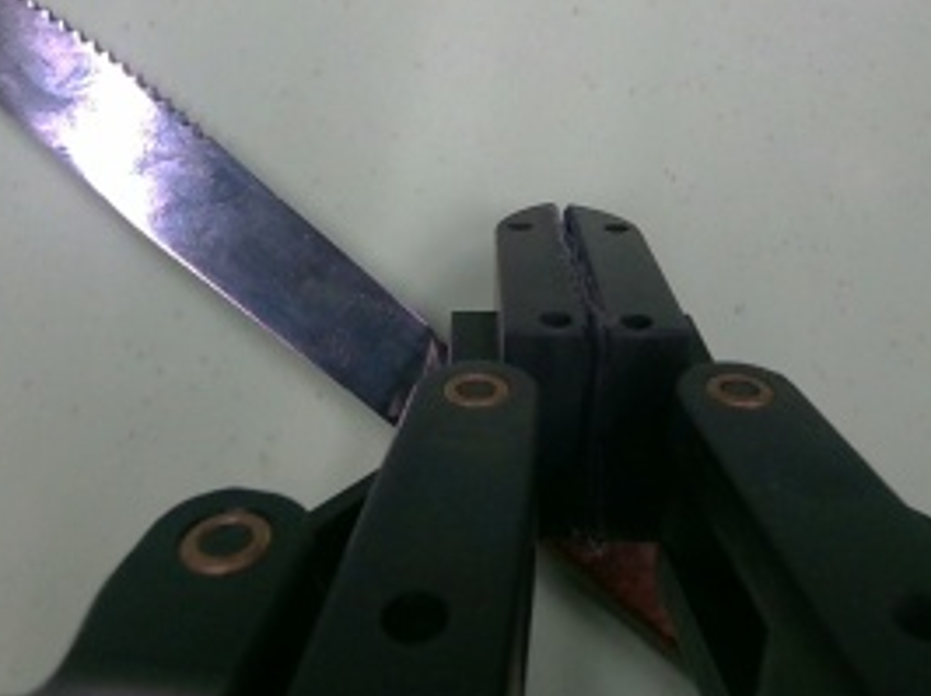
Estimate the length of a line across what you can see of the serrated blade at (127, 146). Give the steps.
Physical size ~ 1.5 cm
Edges: (93, 187), (166, 102)
Size in the image = sqrt((166 - 93)**2 + (187 - 102)**2) = 112 px
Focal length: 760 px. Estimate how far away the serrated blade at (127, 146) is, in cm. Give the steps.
Depth = focal length * physical size / size in the image = 760 * 1.5 / 112 = 10.2 cm
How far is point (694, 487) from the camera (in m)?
0.071
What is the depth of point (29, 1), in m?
0.104
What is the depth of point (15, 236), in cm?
10.2
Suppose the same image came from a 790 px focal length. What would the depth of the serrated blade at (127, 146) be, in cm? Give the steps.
Depth = focal length * physical size / size in the image = 790 * 1.5 / 112 = 10.6 cm
